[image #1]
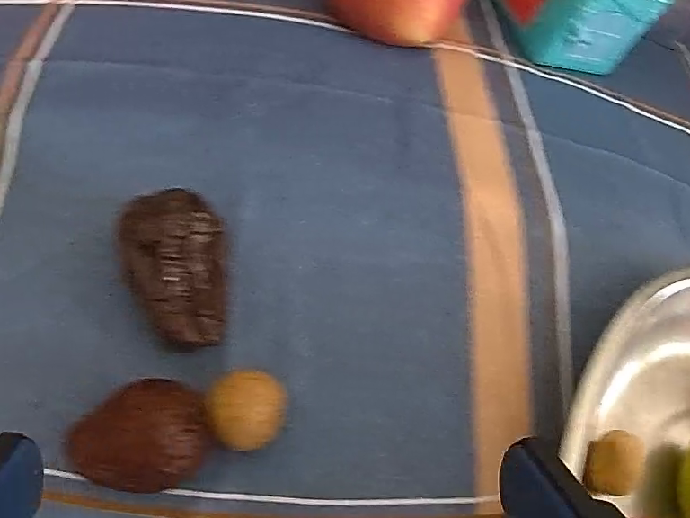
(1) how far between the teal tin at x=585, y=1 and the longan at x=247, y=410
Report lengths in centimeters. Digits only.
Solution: 26.1
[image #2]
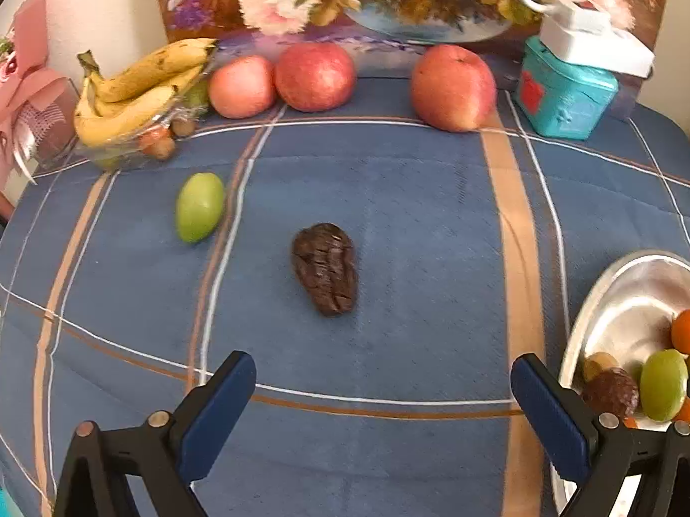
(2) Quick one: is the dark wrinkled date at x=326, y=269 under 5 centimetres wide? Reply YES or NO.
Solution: YES
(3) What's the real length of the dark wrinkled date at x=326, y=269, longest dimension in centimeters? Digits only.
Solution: 5.4
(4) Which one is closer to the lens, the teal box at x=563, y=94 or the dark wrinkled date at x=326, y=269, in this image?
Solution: dark wrinkled date
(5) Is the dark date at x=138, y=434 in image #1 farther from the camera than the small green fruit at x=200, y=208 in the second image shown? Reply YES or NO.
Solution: NO
